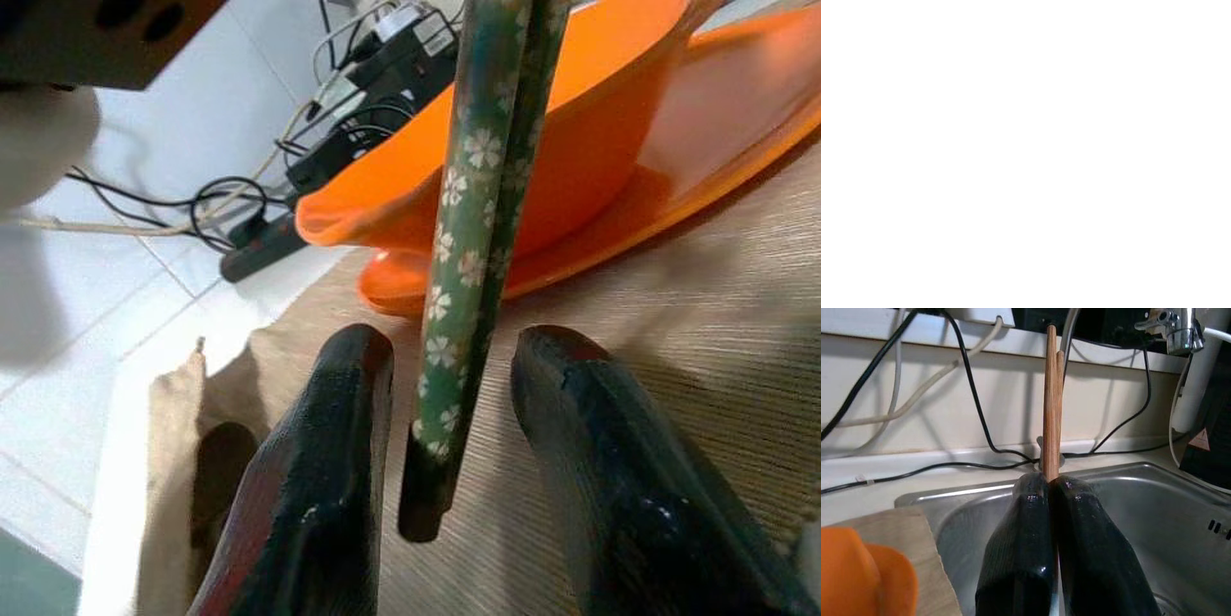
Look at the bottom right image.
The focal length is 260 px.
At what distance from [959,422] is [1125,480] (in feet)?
1.129

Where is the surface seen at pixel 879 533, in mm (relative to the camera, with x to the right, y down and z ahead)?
(-161, 74, 279)

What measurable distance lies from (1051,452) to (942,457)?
0.366 m

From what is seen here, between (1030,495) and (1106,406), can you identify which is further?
(1106,406)

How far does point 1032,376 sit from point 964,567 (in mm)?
340

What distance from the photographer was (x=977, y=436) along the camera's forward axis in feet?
1.538

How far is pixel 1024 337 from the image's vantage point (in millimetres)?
403

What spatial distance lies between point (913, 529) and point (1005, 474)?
0.207m

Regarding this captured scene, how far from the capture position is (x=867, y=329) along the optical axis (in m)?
0.312

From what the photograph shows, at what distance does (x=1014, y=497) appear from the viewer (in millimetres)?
79

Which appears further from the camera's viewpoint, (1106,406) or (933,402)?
(1106,406)

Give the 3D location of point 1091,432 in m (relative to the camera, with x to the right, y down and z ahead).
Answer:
(0.144, -0.072, 0.599)

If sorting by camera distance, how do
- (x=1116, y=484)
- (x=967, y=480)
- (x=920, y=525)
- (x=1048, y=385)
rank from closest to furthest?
(x=1048, y=385)
(x=920, y=525)
(x=967, y=480)
(x=1116, y=484)

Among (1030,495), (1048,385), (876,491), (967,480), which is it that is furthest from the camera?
(967,480)

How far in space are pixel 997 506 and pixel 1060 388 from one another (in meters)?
0.313

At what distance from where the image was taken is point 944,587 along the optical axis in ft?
0.752

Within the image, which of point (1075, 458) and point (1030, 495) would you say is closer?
point (1030, 495)

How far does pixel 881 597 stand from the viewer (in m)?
0.170

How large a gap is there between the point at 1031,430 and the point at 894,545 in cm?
33.0

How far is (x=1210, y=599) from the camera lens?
1.540 feet

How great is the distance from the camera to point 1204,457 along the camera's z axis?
0.533 metres

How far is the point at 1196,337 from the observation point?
0.845ft

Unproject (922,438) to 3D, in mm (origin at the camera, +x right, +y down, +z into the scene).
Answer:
(-175, -43, 423)
